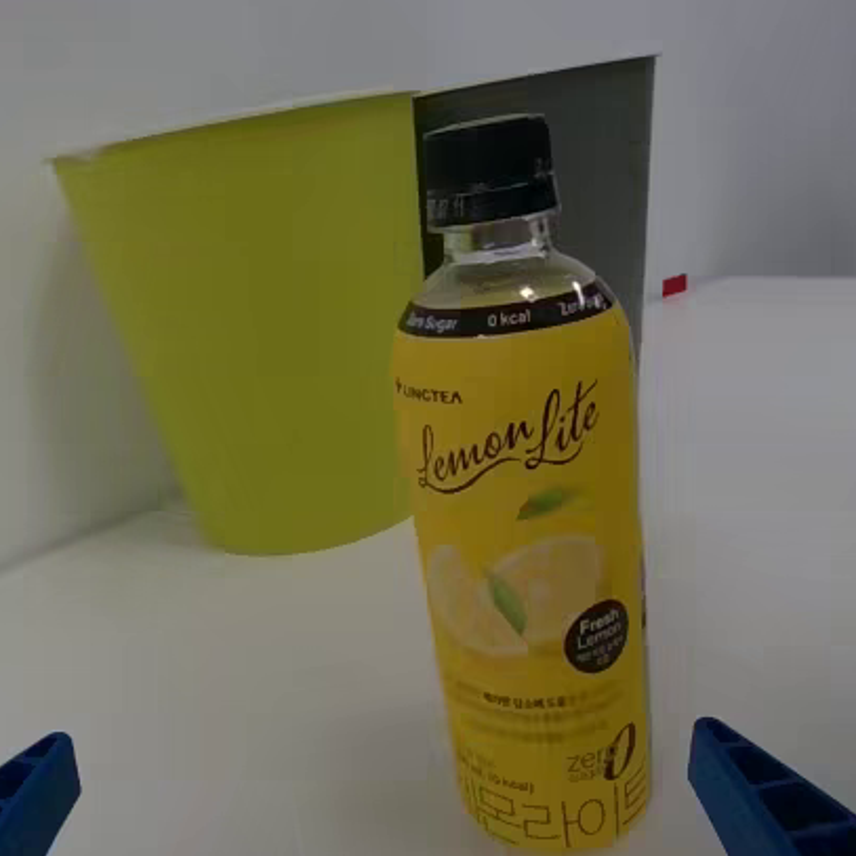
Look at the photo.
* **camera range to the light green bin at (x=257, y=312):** 41.1cm
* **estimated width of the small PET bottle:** 5.7cm
